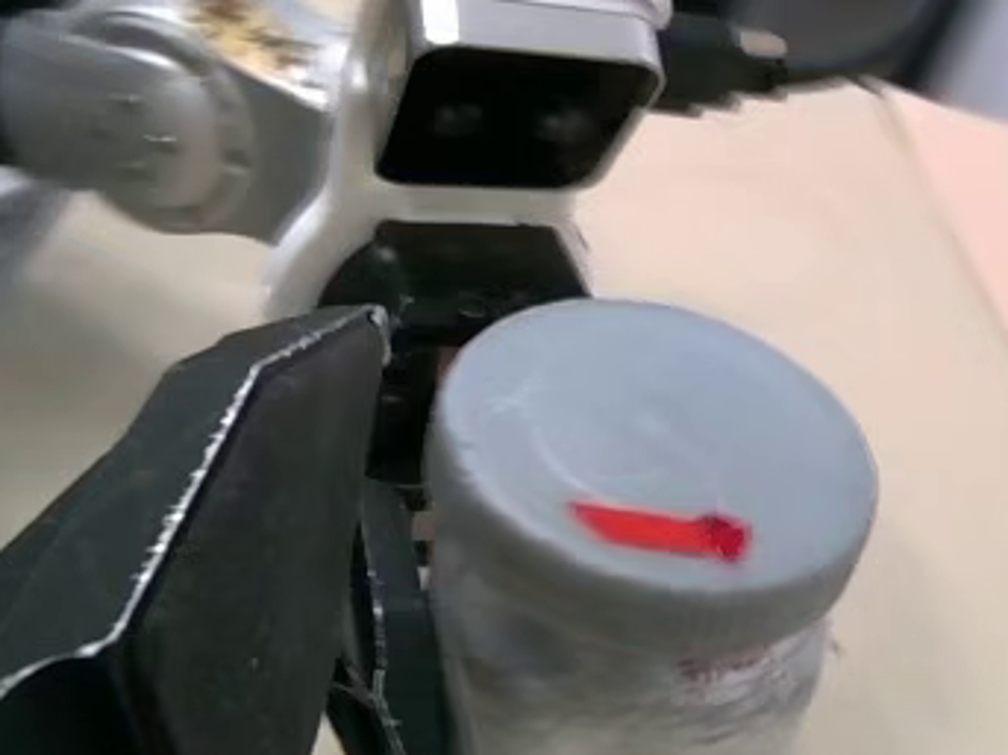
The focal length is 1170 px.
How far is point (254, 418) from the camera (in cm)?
7.3
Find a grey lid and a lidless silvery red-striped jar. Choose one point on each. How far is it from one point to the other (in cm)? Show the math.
Grey lid: pixel (653, 409), depth ≈ 14.0 cm
Lidless silvery red-striped jar: pixel (653, 497), depth ≈ 13.0 cm
Offset across the image ≈ 0.8 cm
Depth offset = 14.0 - 13.0 = 1.0 cm
Distance = √(offset across the image² + depth offset²) = √(0.8² + 1.0²) = 1.3 cm
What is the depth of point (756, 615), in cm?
12.5
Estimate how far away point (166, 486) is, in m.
0.066
